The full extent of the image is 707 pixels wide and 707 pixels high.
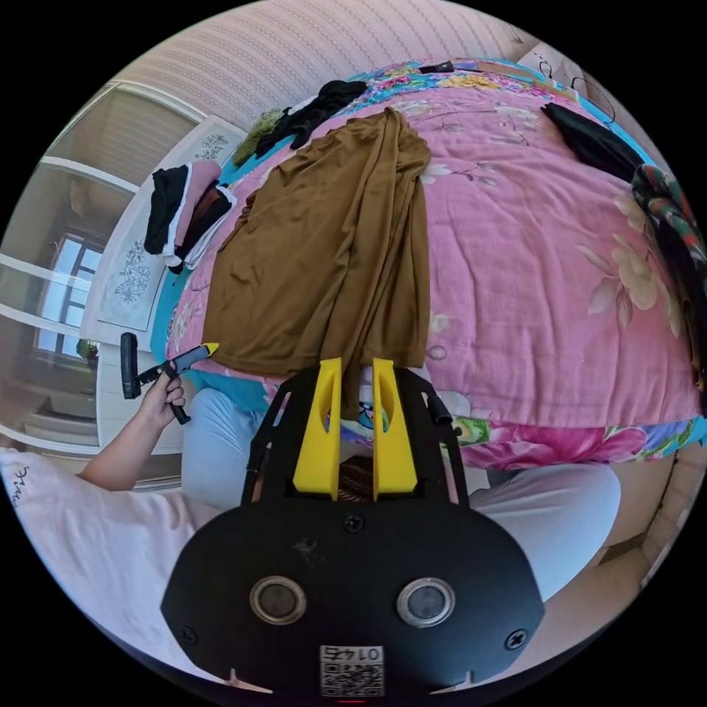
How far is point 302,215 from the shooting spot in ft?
1.03

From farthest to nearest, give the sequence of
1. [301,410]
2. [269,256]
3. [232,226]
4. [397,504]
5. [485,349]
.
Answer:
[232,226] → [269,256] → [485,349] → [301,410] → [397,504]

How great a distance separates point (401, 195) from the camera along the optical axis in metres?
0.22

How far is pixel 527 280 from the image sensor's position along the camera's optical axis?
5.70 inches

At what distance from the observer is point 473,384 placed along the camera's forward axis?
16.9 centimetres

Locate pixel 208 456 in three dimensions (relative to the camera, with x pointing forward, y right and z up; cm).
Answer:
(33.6, -29.8, -19.4)

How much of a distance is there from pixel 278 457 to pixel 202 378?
1.874ft

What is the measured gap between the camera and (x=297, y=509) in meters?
0.05

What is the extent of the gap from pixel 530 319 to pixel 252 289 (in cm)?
41.5

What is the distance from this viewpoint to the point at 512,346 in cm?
15.1

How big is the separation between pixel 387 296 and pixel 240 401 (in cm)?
40.8

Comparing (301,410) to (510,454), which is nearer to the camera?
(301,410)

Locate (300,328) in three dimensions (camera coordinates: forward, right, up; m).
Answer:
(0.273, -0.074, 0.044)

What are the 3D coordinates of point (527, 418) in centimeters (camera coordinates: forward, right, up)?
(14.7, 15.7, -5.3)

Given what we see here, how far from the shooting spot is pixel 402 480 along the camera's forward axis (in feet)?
0.20

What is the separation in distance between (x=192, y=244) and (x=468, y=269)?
814mm

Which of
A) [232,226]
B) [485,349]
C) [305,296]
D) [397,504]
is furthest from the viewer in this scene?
[232,226]

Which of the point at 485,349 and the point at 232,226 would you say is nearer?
the point at 485,349

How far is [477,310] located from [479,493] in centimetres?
23.2

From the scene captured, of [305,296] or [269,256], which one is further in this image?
[269,256]

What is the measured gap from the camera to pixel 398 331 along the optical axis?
20.5cm

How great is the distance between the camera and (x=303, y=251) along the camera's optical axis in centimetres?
29.1

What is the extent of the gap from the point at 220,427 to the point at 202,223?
2.160 ft
